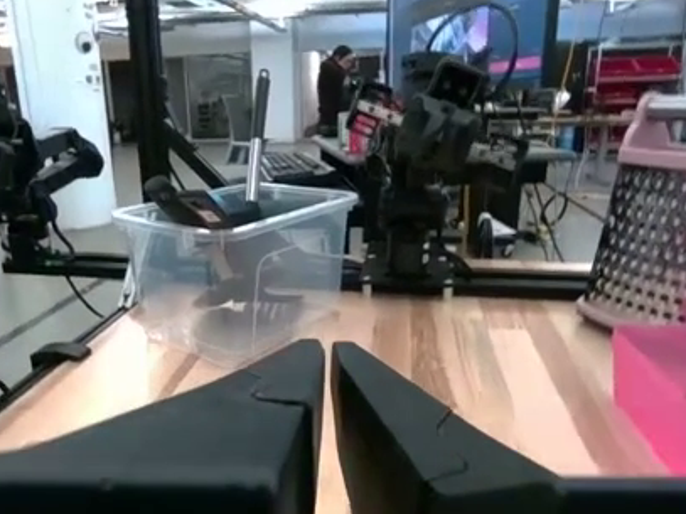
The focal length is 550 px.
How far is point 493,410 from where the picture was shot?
49.2cm

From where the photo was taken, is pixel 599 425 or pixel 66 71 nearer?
pixel 599 425

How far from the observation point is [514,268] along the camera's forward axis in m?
0.82

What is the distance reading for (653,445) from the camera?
0.44 metres

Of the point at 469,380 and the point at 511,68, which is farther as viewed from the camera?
the point at 511,68

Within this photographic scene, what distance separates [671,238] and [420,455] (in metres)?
0.62

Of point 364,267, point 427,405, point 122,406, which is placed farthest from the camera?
point 364,267

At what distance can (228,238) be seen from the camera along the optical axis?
0.49m

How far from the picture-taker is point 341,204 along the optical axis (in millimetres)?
629

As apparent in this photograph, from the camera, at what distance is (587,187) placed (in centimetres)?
538.9

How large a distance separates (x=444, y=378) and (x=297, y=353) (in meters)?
0.47

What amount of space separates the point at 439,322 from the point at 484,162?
0.20 metres

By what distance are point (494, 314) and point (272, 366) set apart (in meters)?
0.65

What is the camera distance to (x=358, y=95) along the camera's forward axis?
0.60m

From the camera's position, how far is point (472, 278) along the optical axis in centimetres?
79.0

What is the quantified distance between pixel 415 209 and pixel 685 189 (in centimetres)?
29.1

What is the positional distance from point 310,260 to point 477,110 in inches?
9.37

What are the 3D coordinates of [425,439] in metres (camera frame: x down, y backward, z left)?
(0.022, -0.068, -0.010)

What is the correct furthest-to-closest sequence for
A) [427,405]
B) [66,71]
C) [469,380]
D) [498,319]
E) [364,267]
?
[66,71] > [364,267] > [498,319] > [469,380] > [427,405]

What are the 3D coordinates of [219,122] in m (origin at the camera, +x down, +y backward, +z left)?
(-1.188, -4.762, 1.089)

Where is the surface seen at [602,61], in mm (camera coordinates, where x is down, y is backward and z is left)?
(-1719, -5157, -2262)

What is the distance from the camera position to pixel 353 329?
0.65 metres
